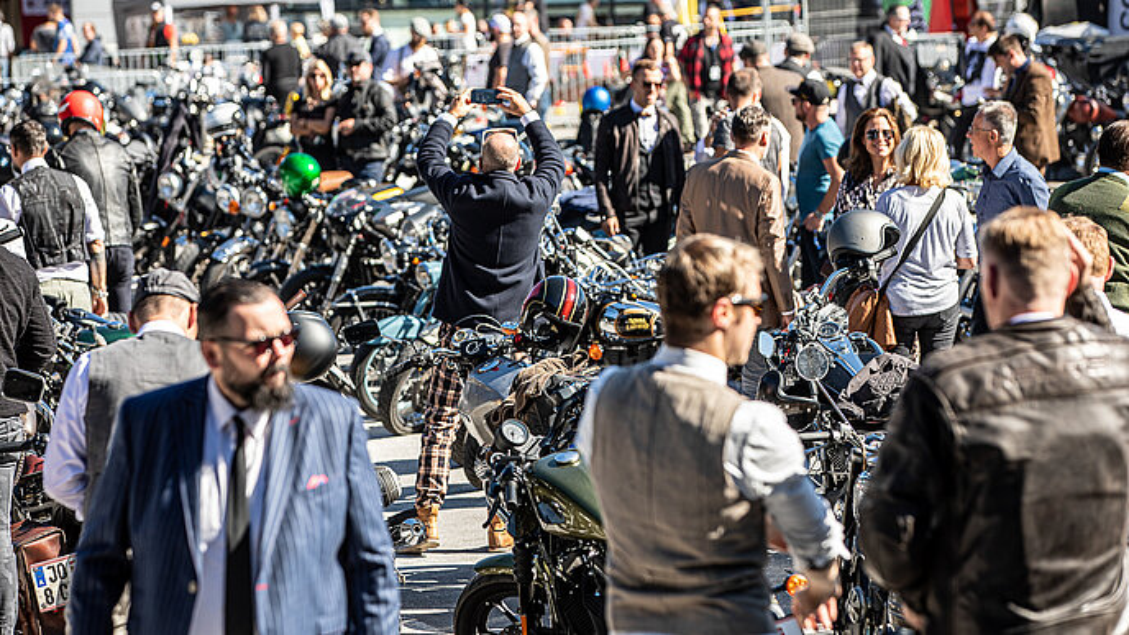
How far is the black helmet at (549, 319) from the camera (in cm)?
1303.1
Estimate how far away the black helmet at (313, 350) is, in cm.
880.5
